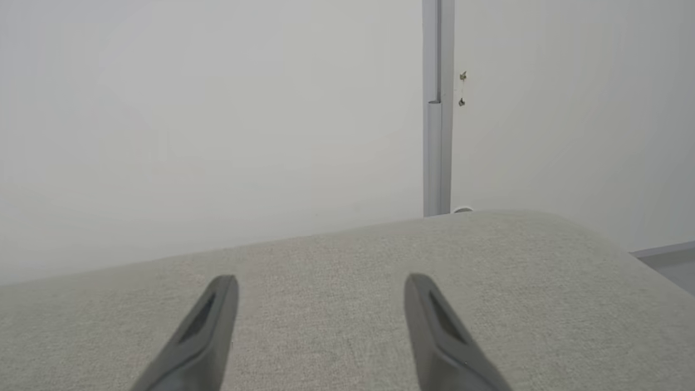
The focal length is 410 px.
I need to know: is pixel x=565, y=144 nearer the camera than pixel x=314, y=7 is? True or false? False
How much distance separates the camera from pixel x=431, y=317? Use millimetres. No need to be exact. 87
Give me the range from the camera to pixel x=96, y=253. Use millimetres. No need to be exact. 590
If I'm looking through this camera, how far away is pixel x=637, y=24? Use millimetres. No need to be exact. 732
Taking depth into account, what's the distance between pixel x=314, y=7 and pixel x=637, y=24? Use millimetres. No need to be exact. 560
